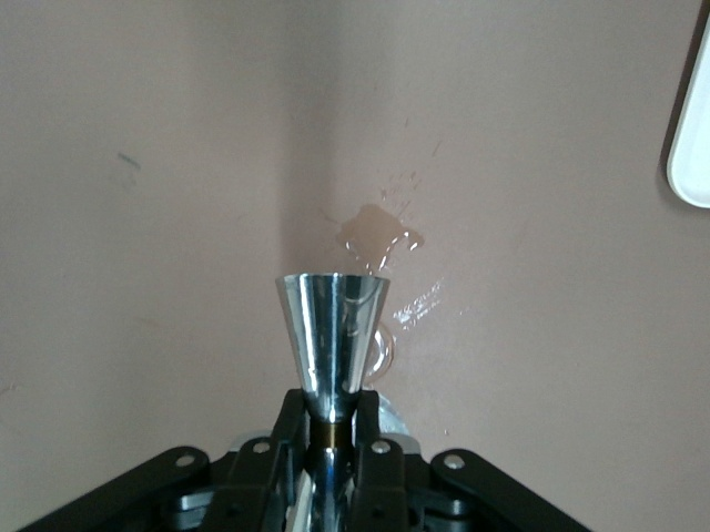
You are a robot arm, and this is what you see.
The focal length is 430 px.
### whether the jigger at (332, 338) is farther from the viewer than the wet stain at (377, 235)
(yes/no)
no

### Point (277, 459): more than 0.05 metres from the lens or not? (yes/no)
yes

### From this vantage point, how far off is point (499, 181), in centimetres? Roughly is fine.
about 34 centimetres

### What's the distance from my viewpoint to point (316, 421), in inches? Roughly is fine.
about 6 inches

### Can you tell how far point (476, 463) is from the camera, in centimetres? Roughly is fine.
about 11 centimetres

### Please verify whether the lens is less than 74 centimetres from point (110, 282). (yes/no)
yes

